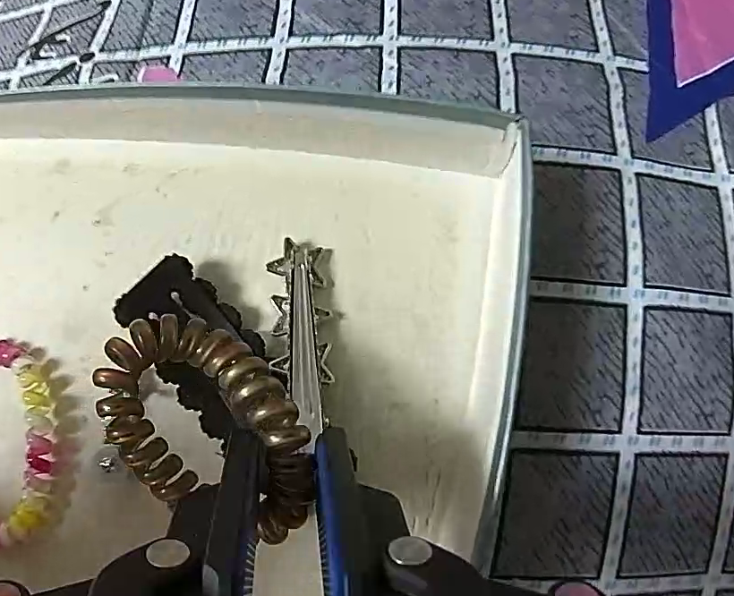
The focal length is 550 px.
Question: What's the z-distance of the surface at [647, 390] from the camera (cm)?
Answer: Approximately 14.7 cm.

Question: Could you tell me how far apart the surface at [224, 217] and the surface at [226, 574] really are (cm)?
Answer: Approximately 11.8 cm.

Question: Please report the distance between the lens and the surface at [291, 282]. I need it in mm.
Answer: Approximately 153 mm.

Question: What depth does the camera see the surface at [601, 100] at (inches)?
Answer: Approximately 6.6 in.

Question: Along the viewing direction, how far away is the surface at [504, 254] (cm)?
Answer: Approximately 14.1 cm.

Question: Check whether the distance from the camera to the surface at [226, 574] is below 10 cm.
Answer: Yes.

